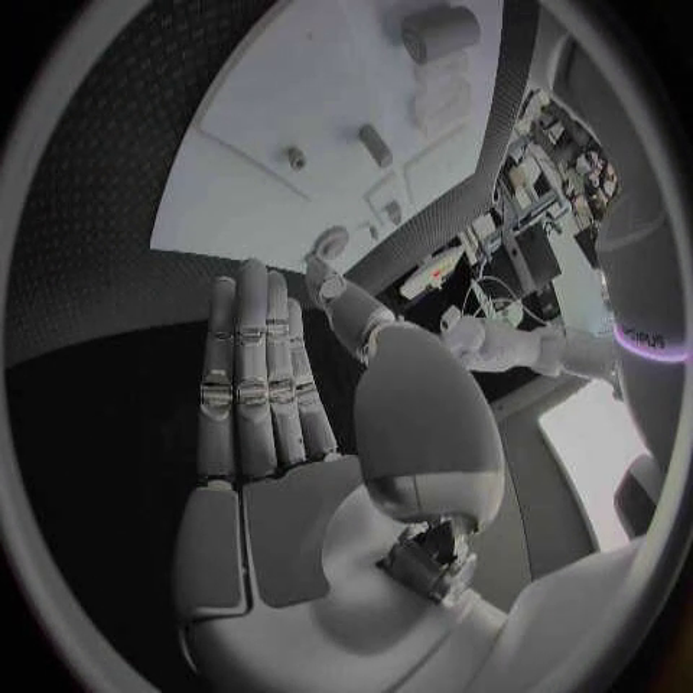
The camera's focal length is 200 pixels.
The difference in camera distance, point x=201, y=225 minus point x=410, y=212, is -19.8 centimeters.
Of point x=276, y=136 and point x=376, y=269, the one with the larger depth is point x=376, y=269.
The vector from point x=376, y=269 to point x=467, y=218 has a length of 36.0 centimeters.
